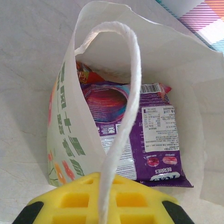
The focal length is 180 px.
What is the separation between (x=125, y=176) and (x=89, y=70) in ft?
0.501

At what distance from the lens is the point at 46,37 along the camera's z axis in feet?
1.188

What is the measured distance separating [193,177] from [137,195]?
0.200 m

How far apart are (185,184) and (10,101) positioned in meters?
0.301

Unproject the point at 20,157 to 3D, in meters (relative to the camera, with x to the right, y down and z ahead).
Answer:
(-0.160, 0.079, 0.310)

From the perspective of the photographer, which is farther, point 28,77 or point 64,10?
point 64,10

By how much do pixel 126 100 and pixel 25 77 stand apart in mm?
209

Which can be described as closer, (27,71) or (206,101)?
(206,101)

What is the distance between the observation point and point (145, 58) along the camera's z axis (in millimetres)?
237

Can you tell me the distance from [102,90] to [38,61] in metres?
0.183

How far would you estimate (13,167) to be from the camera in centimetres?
30.2

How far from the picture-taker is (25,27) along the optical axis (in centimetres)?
34.2

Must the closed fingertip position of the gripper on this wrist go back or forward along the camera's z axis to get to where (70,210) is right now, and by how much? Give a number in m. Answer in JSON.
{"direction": "back", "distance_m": 0.035}

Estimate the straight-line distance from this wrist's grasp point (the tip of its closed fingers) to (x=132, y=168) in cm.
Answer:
14.2

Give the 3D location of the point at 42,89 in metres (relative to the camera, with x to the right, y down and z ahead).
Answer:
(-0.134, -0.044, 0.346)

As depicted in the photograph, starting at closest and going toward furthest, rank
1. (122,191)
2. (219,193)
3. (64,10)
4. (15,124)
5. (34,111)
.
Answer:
1. (122,191)
2. (219,193)
3. (15,124)
4. (34,111)
5. (64,10)

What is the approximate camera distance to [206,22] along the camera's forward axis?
2.049 ft

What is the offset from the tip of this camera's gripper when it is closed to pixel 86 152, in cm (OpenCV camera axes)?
(-1.2, -0.9, 2.4)

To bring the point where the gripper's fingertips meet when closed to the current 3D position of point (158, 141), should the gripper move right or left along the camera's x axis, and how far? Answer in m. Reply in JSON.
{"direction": "right", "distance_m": 0.066}

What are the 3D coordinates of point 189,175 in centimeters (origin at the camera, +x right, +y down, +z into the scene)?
(10.1, 8.3, 24.3)

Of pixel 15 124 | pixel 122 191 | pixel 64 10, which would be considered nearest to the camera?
pixel 122 191

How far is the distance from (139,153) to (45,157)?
18.8cm

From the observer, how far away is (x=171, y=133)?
244 millimetres

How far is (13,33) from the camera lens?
0.329 metres

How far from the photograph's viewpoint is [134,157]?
0.233 meters

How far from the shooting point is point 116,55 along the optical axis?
0.234 metres

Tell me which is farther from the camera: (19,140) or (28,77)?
(28,77)
